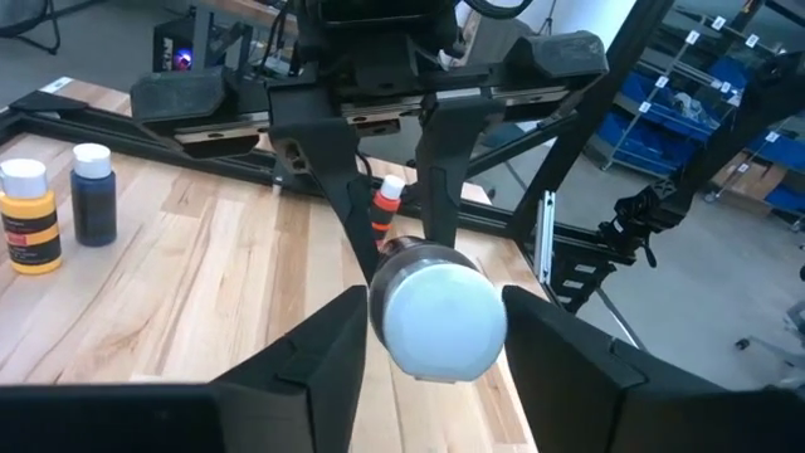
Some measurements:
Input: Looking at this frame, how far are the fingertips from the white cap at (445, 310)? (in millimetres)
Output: 22
